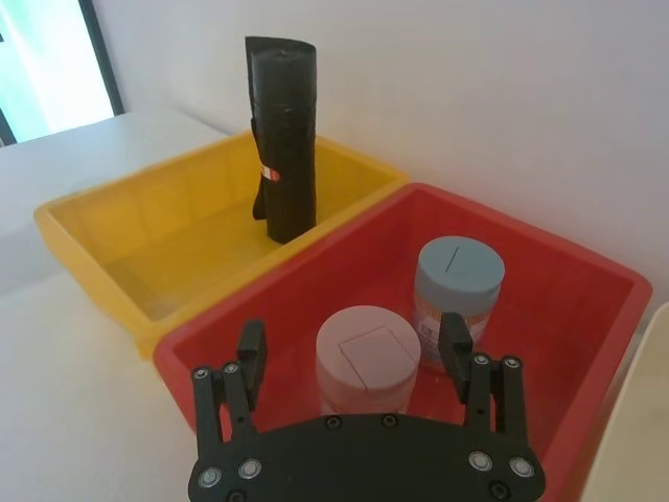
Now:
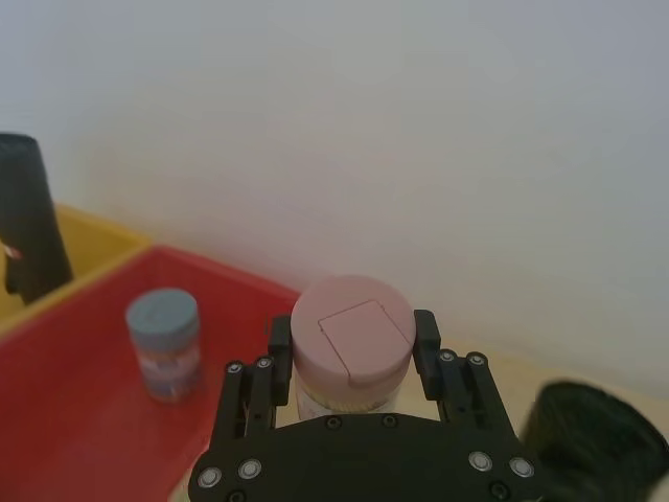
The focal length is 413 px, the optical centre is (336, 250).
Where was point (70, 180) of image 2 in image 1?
hidden
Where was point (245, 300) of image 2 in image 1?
[528, 263]
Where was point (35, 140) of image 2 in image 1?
[314, 48]
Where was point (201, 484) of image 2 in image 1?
on the gripper
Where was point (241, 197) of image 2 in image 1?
[534, 130]
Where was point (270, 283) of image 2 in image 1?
[570, 246]
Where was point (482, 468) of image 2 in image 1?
on the gripper
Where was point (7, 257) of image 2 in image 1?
[263, 179]
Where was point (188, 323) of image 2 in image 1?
[496, 285]
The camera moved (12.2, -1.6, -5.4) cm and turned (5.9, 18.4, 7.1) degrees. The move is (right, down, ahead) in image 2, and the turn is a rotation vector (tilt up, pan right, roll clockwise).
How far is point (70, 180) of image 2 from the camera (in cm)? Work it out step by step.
Same point in image 1: hidden, so can't triangulate
Depth by eye ≈ 48.3 cm
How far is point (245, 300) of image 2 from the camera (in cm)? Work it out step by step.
Same point in image 1: (528, 263)
Lens distortion: small
Without the rotation = (528, 263) rotated by (-5.9, -18.4, -7.1) degrees = (387, 289)
Parallax in x = 387 - 245 = 142 px
Pixels from centre = 387 - 336 = 51 px
Depth = (focal length × move right - pixels from centre × move ahead) / parallax = (413 × 12.2 - 51 × (-5.4)) / 142 = (5038.6 - (-275.4)) / 142 = 5314 / 142 = 37.4 cm
